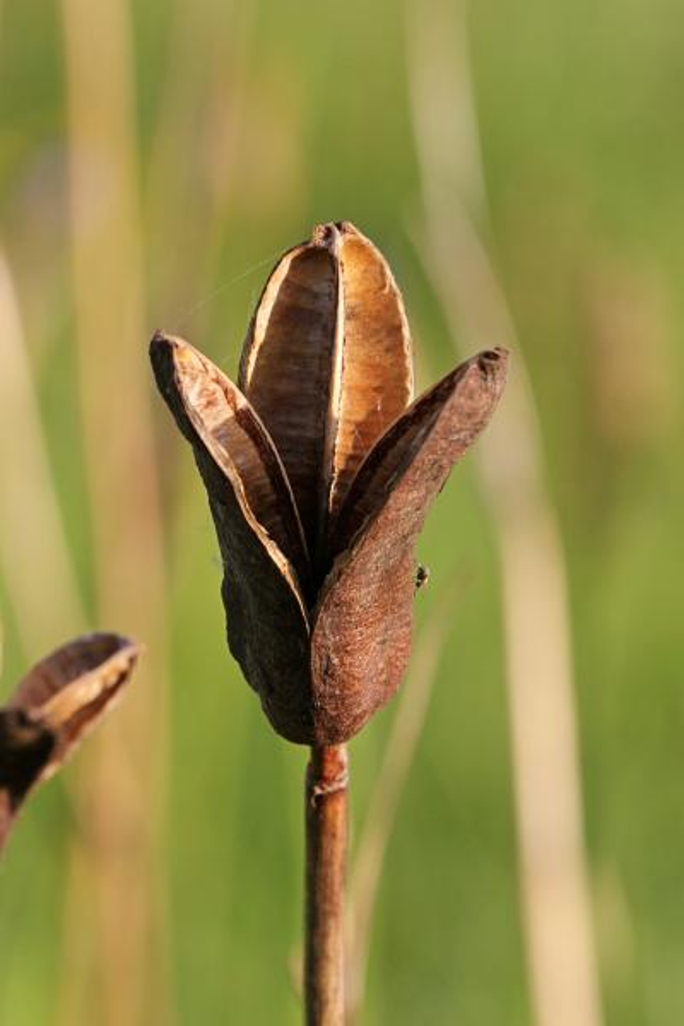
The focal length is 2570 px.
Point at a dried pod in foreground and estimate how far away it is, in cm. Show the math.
Pixel: (325, 479)
Endpoints: (315, 741), (330, 228)
Apparent size = sqrt((330 - 315)^2 + (741 - 228)^2) = 513 px
Physical size: about 4.5 cm
Distance = focal length * physical size / apparent size = 2570 * 4.5 / 513 = 22.5 cm
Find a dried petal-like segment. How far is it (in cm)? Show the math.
Pixel: (248, 577)
Endpoints: (163, 341), (306, 741)
Apparent size = sqrt((306 - 163)^2 + (741 - 341)^2) = 425 px
Physical size: about 3.7 cm
Distance = focal length * physical size / apparent size = 2570 * 3.7 / 425 = 22.4 cm
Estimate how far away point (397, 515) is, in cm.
21.4
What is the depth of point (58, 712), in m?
0.205
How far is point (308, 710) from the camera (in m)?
0.225
